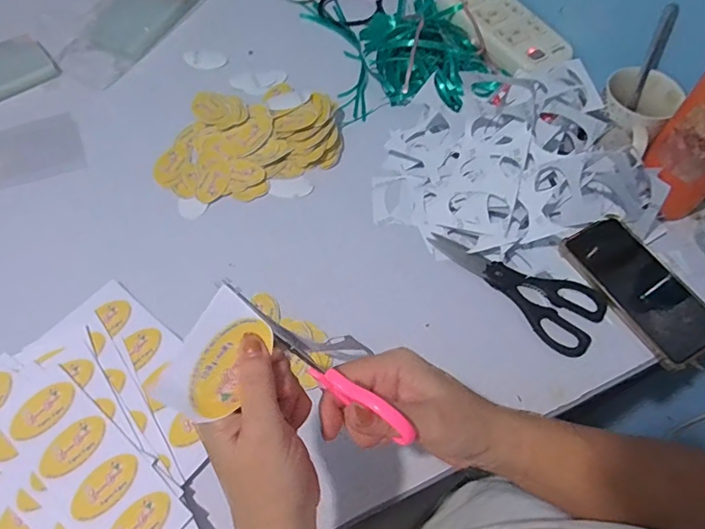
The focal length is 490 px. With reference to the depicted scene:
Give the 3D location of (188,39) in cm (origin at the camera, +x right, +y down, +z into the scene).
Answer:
(-24.7, -33.7, 75.3)

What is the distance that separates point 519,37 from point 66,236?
0.651m

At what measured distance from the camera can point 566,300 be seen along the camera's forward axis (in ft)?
1.706

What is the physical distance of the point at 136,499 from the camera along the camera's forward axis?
15.79 inches

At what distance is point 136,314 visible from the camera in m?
0.505

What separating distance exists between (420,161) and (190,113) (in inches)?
12.46

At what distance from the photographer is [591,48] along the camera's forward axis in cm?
71.4

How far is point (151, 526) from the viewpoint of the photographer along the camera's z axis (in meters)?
0.387

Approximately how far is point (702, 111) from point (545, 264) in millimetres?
197

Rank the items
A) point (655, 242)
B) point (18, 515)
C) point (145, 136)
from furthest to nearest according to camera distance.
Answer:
point (145, 136) → point (655, 242) → point (18, 515)

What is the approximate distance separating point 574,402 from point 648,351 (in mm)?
98

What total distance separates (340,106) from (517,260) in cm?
32.2

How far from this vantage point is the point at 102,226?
1.868 ft

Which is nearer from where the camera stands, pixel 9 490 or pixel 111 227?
pixel 9 490

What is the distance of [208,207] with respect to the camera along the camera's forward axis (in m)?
0.583

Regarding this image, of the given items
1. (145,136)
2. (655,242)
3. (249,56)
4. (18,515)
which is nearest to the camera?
(18,515)

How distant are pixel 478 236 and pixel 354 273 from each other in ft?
0.463

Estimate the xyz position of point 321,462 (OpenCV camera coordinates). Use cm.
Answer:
(-2.8, 18.2, 43.7)

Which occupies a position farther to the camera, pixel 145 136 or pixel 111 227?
pixel 145 136

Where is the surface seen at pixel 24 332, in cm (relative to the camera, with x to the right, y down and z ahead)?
(-33.9, 7.0, 49.0)

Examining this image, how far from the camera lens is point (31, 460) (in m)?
0.421

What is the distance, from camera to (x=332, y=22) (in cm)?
77.4

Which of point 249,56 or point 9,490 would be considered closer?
point 9,490
